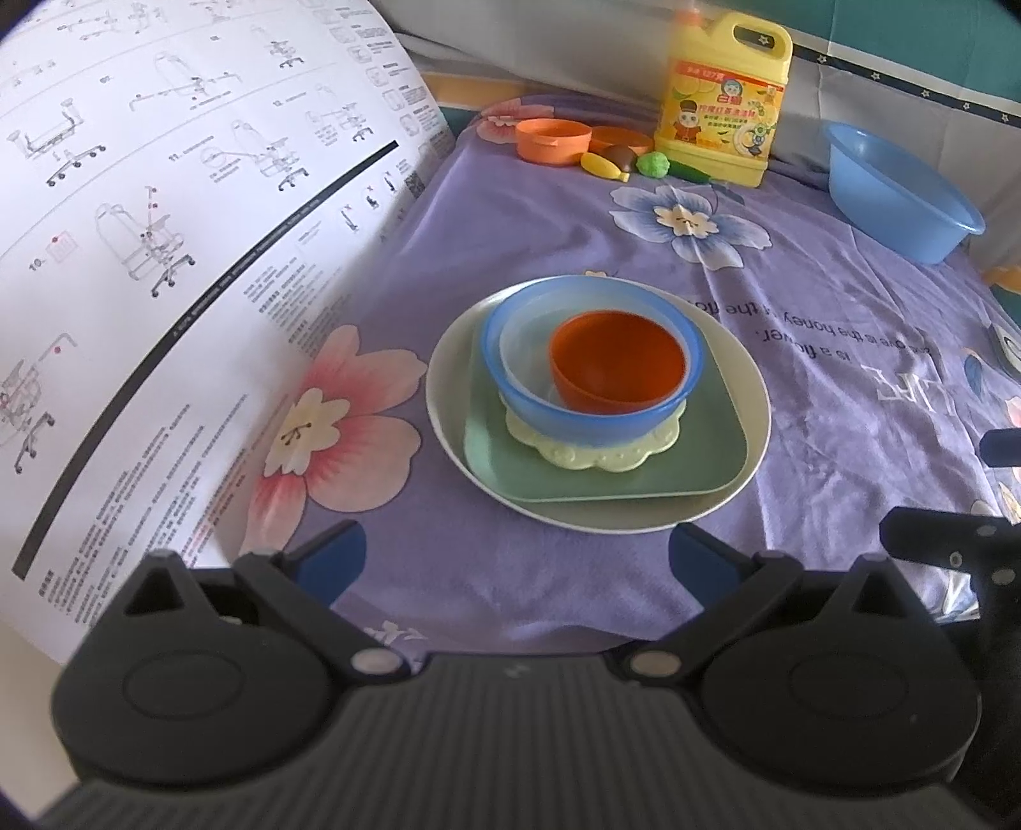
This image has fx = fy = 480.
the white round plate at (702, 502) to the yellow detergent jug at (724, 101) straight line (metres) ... 0.49
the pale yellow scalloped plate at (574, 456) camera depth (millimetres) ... 220
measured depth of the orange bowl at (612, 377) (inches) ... 9
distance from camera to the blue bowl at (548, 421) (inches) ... 8
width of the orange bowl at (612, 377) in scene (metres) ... 0.07
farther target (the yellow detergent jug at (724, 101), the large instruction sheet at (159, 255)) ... yellow detergent jug
